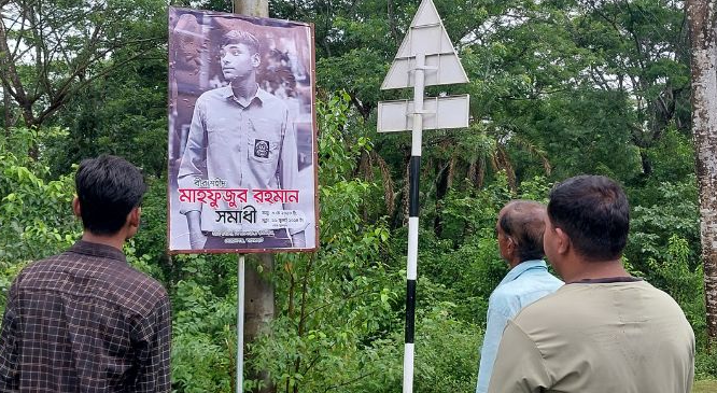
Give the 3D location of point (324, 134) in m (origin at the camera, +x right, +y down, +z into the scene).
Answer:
(-0.21, -0.39, 4.55)

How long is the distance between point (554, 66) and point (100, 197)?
12.9 metres

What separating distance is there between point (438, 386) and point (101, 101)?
10.3 m

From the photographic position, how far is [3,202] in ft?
14.5

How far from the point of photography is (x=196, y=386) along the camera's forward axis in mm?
4152

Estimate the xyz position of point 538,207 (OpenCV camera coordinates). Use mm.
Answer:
(691, 41, 2774)

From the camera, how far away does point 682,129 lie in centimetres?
1640

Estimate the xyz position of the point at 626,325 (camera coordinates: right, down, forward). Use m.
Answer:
(0.63, 0.30, 1.71)

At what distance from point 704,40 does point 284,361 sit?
802 cm

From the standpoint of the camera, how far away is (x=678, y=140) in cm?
1494

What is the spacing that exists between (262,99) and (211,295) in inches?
69.5

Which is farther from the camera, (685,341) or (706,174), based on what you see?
(706,174)

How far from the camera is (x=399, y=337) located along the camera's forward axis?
5.29 metres

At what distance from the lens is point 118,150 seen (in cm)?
1310

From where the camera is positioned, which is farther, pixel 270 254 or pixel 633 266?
pixel 633 266

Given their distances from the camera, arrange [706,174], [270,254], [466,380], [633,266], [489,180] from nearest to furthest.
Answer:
[270,254]
[466,380]
[706,174]
[633,266]
[489,180]

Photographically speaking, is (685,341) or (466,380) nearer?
(685,341)

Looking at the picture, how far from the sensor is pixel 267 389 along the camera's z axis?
430 cm

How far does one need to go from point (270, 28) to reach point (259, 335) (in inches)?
68.8

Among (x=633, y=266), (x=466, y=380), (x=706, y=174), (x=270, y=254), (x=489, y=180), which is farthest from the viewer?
(x=489, y=180)

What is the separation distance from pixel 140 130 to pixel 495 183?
645cm

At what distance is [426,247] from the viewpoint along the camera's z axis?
12.6 metres

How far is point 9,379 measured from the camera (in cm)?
199
